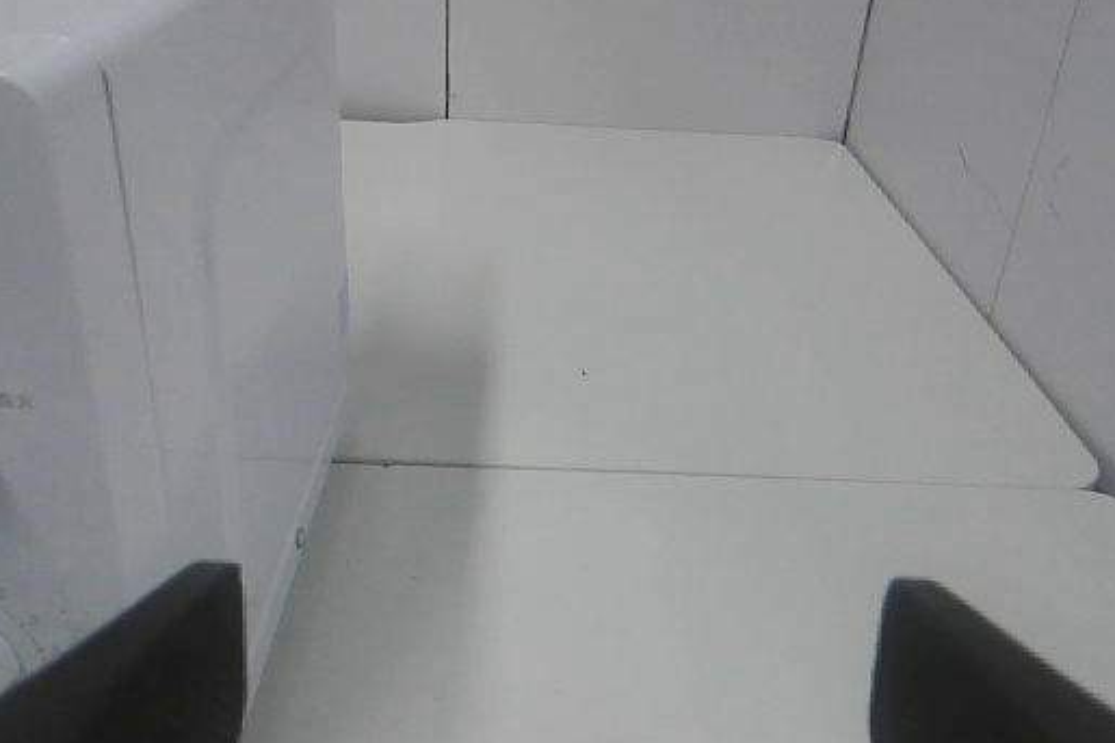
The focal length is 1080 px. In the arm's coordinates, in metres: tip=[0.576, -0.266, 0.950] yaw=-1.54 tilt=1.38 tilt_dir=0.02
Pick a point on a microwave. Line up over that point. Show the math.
Microwave: pixel (96, 319)
Going straight down, the gripper lands: below the picture
Offset right in the picture ≈ -0.095 m
Offset up in the picture ≈ 0.113 m
Picture right, in the arm's axes = (cos(yaw), sin(yaw)) = (cos(-1.54), sin(-1.54)) = (0.031, -1.000)
Picture up, in the arm's axes = (-sin(yaw), cos(yaw)) = (1.000, 0.031)
Move = offset right · picture right + offset up · picture up = -0.095 · (0.031, -1.000) + 0.113 · (1.000, 0.031) = (0.110, 0.099) m
Goal = tip + move = (0.576, -0.266) + (0.110, 0.099) = (0.686, -0.167) m
Distance to move = √(0.110² + 0.099²) = 0.148 m
Lined up already (within 0.02 m)? 0.148 ≥ 0.02, so no
